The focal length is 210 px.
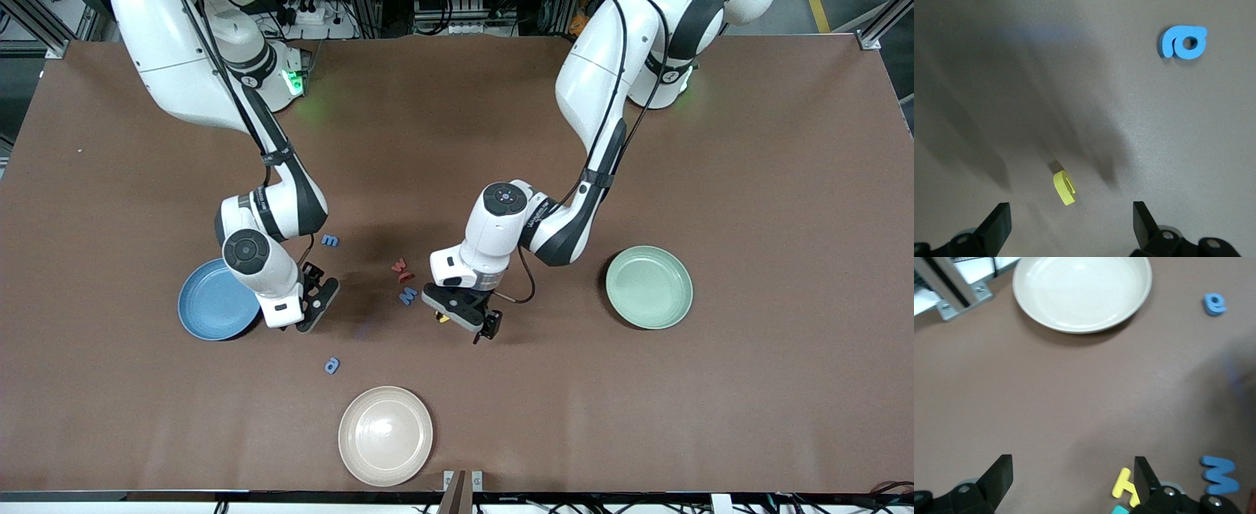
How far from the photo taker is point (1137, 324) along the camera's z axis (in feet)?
0.969

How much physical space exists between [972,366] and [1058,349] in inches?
4.68

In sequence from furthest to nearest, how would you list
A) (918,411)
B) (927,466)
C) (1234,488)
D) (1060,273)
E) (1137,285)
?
(1060,273), (1137,285), (918,411), (927,466), (1234,488)

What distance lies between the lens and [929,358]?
29.0cm

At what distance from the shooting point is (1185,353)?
10.86 inches

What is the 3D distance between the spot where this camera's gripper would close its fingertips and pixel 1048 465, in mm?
83

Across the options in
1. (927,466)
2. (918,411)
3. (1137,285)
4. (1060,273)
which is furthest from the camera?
(1060,273)

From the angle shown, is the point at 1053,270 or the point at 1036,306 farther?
the point at 1053,270

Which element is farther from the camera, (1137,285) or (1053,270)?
(1053,270)

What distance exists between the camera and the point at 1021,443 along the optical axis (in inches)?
9.65

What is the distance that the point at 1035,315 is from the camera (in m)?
0.281

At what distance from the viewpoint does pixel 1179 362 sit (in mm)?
272

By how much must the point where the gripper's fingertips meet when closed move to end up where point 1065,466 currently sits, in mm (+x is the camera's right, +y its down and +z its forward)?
(-14, 27, 70)

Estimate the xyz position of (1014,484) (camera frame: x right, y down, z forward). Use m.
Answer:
(-0.081, 0.108, 0.230)

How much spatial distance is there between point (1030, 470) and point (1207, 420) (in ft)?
0.703

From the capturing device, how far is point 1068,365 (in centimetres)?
27.8

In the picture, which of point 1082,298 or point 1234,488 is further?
point 1082,298

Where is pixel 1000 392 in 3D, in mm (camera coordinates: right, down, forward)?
(-112, 6, 268)

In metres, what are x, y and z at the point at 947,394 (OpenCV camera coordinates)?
(-0.183, 0.009, 0.270)

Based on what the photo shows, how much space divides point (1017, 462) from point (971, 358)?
159 millimetres

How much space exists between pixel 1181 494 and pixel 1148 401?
159 millimetres

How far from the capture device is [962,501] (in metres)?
0.094

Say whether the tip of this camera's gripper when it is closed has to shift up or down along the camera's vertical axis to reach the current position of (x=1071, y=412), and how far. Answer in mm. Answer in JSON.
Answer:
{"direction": "up", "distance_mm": 32}

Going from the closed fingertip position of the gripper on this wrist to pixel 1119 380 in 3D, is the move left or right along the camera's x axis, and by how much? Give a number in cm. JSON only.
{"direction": "right", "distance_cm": 5.2}

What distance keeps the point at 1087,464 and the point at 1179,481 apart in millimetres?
101

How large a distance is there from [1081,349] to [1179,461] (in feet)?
0.604

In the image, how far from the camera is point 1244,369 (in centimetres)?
26.4
